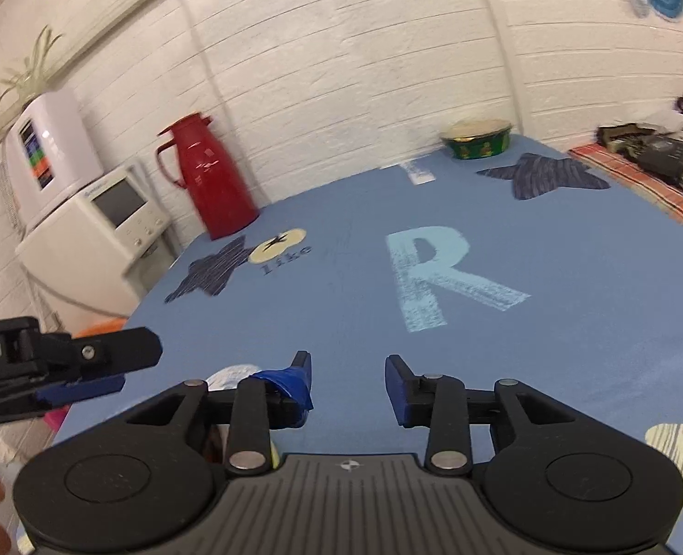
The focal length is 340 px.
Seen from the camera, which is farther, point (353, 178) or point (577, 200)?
point (353, 178)

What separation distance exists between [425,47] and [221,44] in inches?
18.59

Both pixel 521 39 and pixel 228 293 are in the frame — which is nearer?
pixel 228 293

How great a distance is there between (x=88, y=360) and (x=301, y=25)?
2.580 feet

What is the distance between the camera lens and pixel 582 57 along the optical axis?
0.58 metres

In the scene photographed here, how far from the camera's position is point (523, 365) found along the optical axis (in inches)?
8.85

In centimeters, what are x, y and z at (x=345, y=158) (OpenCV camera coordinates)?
(0.8, -28.2, 78.6)

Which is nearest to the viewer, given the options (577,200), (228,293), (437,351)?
(437,351)

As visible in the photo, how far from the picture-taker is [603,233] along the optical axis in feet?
0.99

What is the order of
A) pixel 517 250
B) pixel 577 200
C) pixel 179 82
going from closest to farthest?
1. pixel 517 250
2. pixel 577 200
3. pixel 179 82

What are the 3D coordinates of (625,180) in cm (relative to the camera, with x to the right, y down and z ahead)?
(58.5, -20.1, 51.0)

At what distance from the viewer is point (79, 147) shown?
63.6 centimetres

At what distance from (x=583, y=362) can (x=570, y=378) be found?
1.9cm

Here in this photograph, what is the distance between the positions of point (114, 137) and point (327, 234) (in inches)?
28.50

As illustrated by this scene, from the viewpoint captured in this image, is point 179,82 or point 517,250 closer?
point 517,250

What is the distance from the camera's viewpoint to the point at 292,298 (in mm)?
424

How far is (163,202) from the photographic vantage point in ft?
2.81

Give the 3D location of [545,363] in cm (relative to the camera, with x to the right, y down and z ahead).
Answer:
(15.1, 6.4, 21.8)

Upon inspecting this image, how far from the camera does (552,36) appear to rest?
22.16 inches

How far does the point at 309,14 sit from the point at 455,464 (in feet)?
2.73

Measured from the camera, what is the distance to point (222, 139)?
2.515ft

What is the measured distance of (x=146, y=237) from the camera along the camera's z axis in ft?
2.45

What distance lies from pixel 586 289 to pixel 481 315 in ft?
0.34
